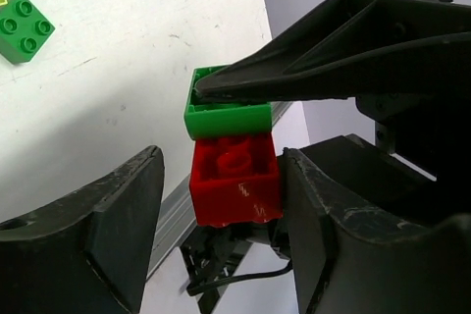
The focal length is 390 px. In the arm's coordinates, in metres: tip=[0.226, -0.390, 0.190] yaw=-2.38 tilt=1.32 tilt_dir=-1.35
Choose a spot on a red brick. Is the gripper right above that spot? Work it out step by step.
Red brick: pixel (235, 180)
Spot straight below the gripper: (222, 155)
Offset right in the picture ≈ -0.011 m, after correcting for the viewing angle (in raw pixels, the point is right of the landing spot)
Offset up in the picture ≈ -0.009 m
Picture right, in the arm's axes = (cos(yaw), sin(yaw)) = (cos(-2.38), sin(-2.38)) = (-0.724, -0.690)
Picture up, in the arm's axes = (-sin(yaw), cos(yaw)) = (0.690, -0.724)
Move = offset right * picture right + offset up * picture up = -0.011 * (-0.724, -0.690) + (-0.009) * (0.690, -0.724) = (0.002, 0.014) m
New position = tip + move = (0.226, -0.390) + (0.002, 0.014) = (0.228, -0.376) m
Length of the move = sqrt(0.002^2 + 0.014^2) = 0.014 m
Lined up (within 0.02 m)? 0.014 < 0.02, so yes
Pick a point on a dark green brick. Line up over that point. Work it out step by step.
Dark green brick: pixel (224, 115)
Spot straight below the gripper: (222, 155)
Offset right in the picture ≈ -0.007 m
Offset up in the picture ≈ 0.015 m
Picture right, in the arm's axes = (cos(yaw), sin(yaw)) = (cos(-2.38), sin(-2.38)) = (-0.724, -0.690)
Picture up, in the arm's axes = (-sin(yaw), cos(yaw)) = (0.690, -0.724)
Move = offset right * picture right + offset up * picture up = -0.007 * (-0.724, -0.690) + 0.015 * (0.690, -0.724) = (0.015, -0.006) m
New position = tip + move = (0.226, -0.390) + (0.015, -0.006) = (0.241, -0.396) m
Length of the move = sqrt(0.015^2 + (-0.006)^2) = 0.016 m
Already lined up (within 0.02 m)? 0.016 < 0.02, so yes
